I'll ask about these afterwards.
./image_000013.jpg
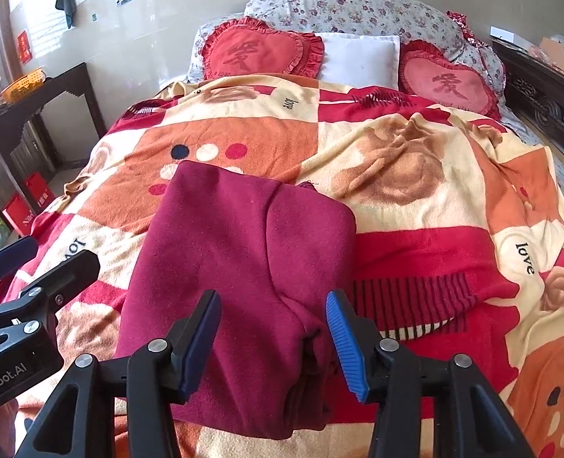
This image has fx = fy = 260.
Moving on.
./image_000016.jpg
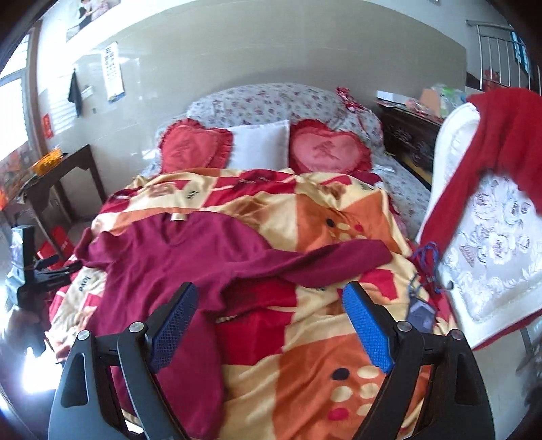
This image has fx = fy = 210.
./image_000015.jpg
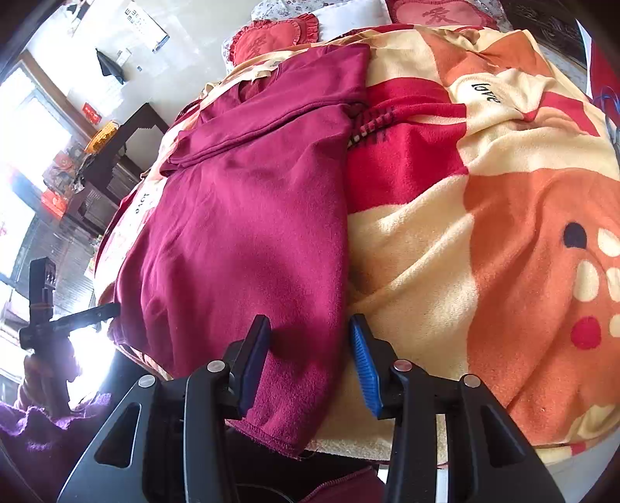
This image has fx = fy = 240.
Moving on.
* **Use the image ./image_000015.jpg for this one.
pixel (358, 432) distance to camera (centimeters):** 10.5
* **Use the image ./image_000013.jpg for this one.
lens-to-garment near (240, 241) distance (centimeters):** 22.9
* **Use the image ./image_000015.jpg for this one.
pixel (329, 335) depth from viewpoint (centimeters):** 11.5
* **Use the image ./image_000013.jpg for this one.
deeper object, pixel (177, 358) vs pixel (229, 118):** pixel (229, 118)
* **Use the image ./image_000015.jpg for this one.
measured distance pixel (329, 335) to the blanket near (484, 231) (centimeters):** 11.9
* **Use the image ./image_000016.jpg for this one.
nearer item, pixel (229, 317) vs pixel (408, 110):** pixel (229, 317)
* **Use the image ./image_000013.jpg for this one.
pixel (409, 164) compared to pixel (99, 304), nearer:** pixel (99, 304)
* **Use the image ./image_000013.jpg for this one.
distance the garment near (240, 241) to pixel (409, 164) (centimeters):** 23.8
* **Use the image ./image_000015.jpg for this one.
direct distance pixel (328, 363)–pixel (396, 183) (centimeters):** 12.9
